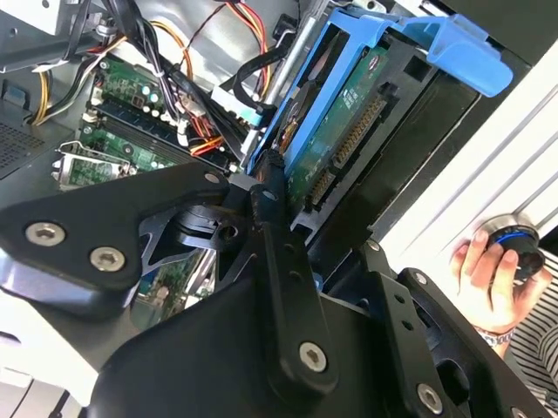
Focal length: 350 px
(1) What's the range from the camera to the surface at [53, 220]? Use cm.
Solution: I'd estimate 6.7 centimeters.
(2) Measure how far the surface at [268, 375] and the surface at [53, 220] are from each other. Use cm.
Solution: Just about 5.1 centimeters.
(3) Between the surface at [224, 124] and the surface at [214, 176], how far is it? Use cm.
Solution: My estimate is 18.1 centimeters.
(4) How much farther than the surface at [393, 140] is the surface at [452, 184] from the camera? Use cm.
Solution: Roughly 29.7 centimeters farther from the camera.
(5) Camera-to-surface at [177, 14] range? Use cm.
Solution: The camera is 31.3 centimeters from the surface at [177, 14].
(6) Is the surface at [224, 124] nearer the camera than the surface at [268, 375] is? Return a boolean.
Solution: false
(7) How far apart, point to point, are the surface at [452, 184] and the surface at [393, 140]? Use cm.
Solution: They're about 34.1 centimeters apart.
